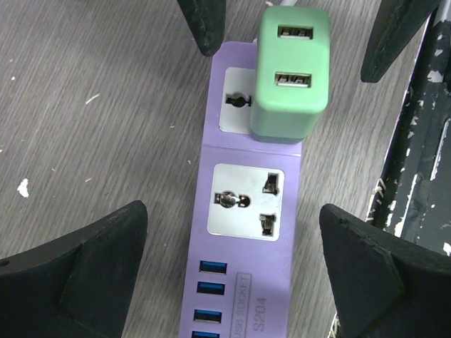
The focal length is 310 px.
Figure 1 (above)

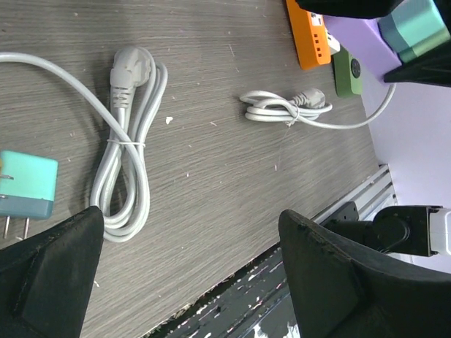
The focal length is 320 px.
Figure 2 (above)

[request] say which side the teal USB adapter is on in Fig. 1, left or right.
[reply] right
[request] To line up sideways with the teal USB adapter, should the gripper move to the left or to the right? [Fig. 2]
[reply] left
